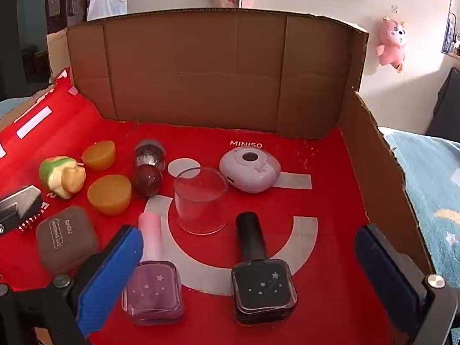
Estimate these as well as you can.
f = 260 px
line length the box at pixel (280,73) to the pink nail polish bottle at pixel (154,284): 9 inches.
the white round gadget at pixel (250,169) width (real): 2 inches.
